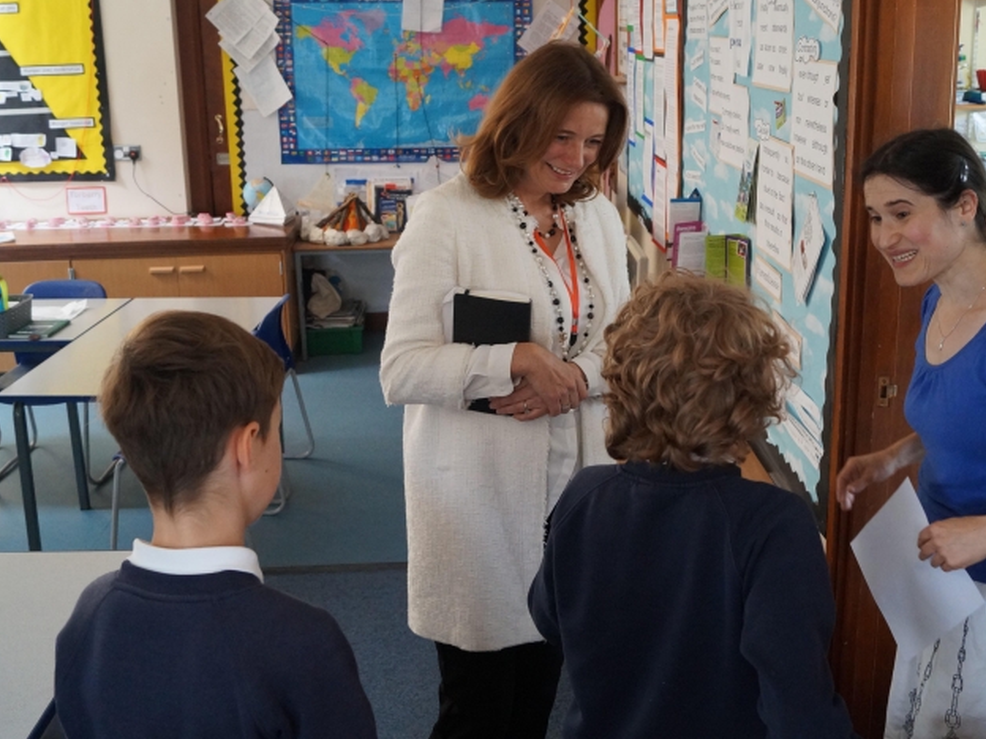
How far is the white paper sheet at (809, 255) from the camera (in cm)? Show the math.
Edges: (818, 203), (797, 303)
Physical span ≈ 19.7 cm
Span in pixels = sqrt((818 - 797)^2 + (303 - 203)^2) = 102 px
Focal length ≈ 1100 px
Depth = focal length * physical span / span in pixels = 1100 * 19.7 / 102 = 212.5 cm
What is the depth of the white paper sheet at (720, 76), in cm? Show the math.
Edges: (720, 37), (720, 116)
Physical span ≈ 20.3 cm
Span in pixels = 116 - 37 = 79 px
Depth = focal length * physical span / span in pixels = 1100 * 20.3 / 79 = 282.7 cm
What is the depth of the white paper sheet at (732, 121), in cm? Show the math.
Edges: (737, 84), (730, 166)
Physical span ≈ 19.6 cm
Span in pixels = sqrt((737 - 730)^2 + (166 - 84)^2) = 82 px
Depth = focal length * physical span / span in pixels = 1100 * 19.6 / 82 = 262.9 cm
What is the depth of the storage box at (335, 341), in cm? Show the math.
Edges: (307, 341), (362, 340)
Physical span ≈ 29.6 cm
Span in pixels = sqrt((362 - 307)^2 + (341 - 340)^2) = 55 px
Depth = focal length * physical span / span in pixels = 1100 * 29.6 / 55 = 592.0 cm
